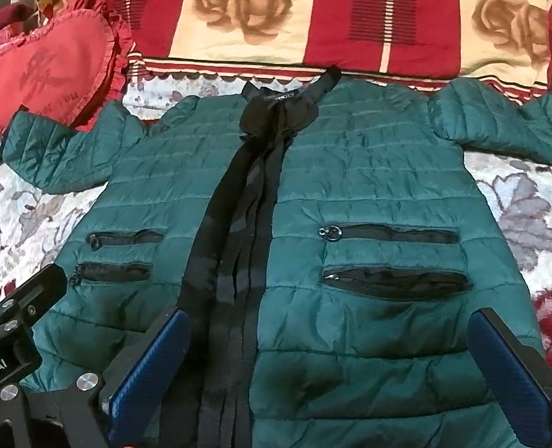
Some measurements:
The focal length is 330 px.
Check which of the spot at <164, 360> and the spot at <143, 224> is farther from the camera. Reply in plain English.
Of the two, the spot at <164, 360> and the spot at <143, 224>, the farther is the spot at <143, 224>.
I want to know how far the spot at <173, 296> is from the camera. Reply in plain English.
The distance between the lens and the spot at <173, 296> is 248 mm.
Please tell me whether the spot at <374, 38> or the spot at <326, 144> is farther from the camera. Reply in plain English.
Of the spot at <374, 38> and the spot at <326, 144>, the one with the larger depth is the spot at <374, 38>.
